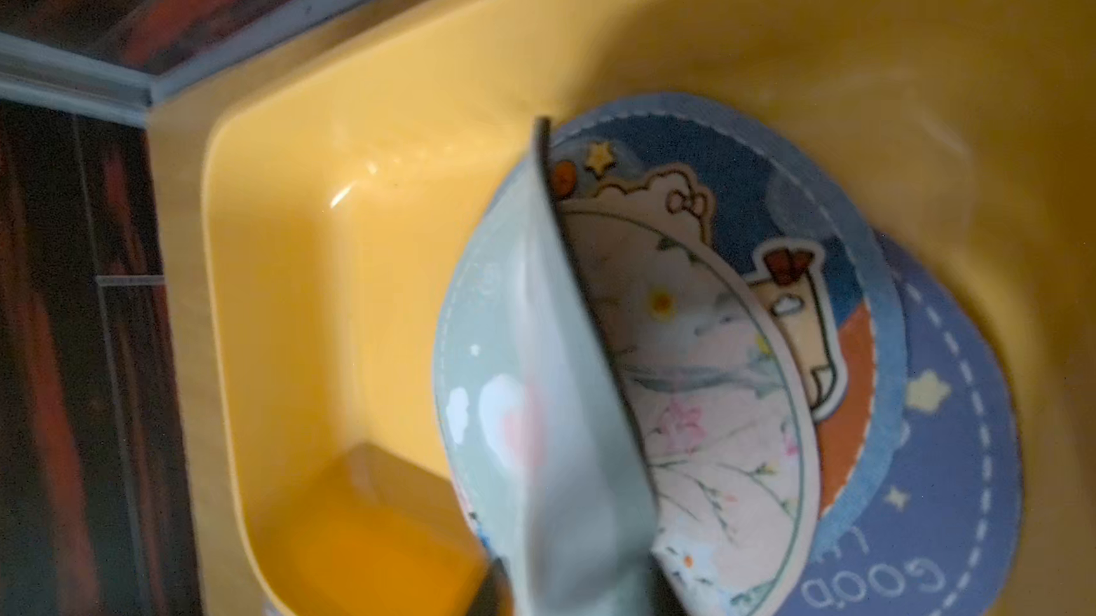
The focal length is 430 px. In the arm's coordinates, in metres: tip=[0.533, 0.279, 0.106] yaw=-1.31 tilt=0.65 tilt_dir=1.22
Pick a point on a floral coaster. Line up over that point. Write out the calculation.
Floral coaster: pixel (705, 421)
Where the gripper would land: (667, 465)
Gap right in the picture ≈ 0.013 m
Gap up in the picture ≈ 0.017 m
Picture right, in the arm's axes = (cos(yaw), sin(yaw)) = (cos(-1.31), sin(-1.31)) = (0.258, -0.966)
Picture up, in the arm's axes = (-sin(yaw), cos(yaw)) = (0.966, 0.258)
Move = gap right * picture right + gap up * picture up = 0.013 * (0.258, -0.966) + 0.017 * (0.966, 0.258) = (0.020, -0.008) m
Target = tip + move = (0.533, 0.279) + (0.020, -0.008) = (0.553, 0.271) m
Length of the move = sqrt(0.020^2 + (-0.008)^2) = 0.022 m
Lined up to begin with (within 0.02 m)? 0.022 >= 0.02, so no
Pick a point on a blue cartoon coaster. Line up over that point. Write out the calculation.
Blue cartoon coaster: pixel (779, 182)
Where the gripper would land: (667, 465)
Gap right in the picture ≈ 0.031 m
Gap up in the picture ≈ 0.092 m
Picture right, in the arm's axes = (cos(yaw), sin(yaw)) = (cos(-1.31), sin(-1.31)) = (0.258, -0.966)
Picture up, in the arm's axes = (-sin(yaw), cos(yaw)) = (0.966, 0.258)
Move = gap right * picture right + gap up * picture up = 0.031 * (0.258, -0.966) + 0.092 * (0.966, 0.258) = (0.097, -0.006) m
Target = tip + move = (0.533, 0.279) + (0.097, -0.006) = (0.630, 0.273) m
Length of the move = sqrt(0.097^2 + (-0.006)^2) = 0.097 m
Lined up to begin with (within 0.02 m)? 0.097 >= 0.02, so no
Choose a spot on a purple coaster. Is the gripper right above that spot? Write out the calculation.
Purple coaster: pixel (934, 486)
Where the gripper would land: (667, 465)
Gap right in the picture ≈ 0.077 m
Gap up in the picture ≈ 0.008 m (measured parallel to the ground, though from here the point appears below the landing spot)
Picture right, in the arm's axes = (cos(yaw), sin(yaw)) = (cos(-1.31), sin(-1.31)) = (0.258, -0.966)
Picture up, in the arm's axes = (-sin(yaw), cos(yaw)) = (0.966, 0.258)
Move = gap right * picture right + gap up * picture up = 0.077 * (0.258, -0.966) + 0.008 * (0.966, 0.258) = (0.028, -0.072) m
Target = tip + move = (0.533, 0.279) + (0.028, -0.072) = (0.561, 0.207) m
Length of the move = sqrt(0.028^2 + (-0.072)^2) = 0.077 m
Lined up (within 0.02 m)? 0.077 >= 0.02, so no
